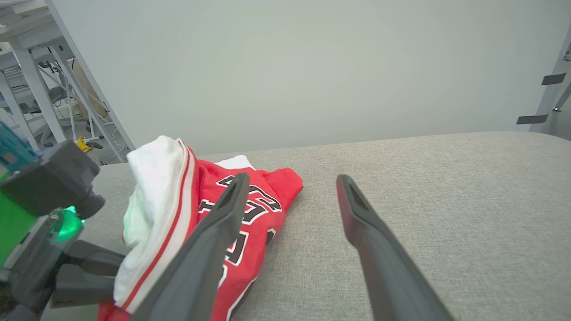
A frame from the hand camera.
Locate a pale wall and estimate the distance from the camera (cm).
312,67, 51.4 cm

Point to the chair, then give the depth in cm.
I don't see a chair.

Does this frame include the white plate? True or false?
false

does the spot at pixel 413,44 exceed 20 cm in distance from the camera
True or false?
true

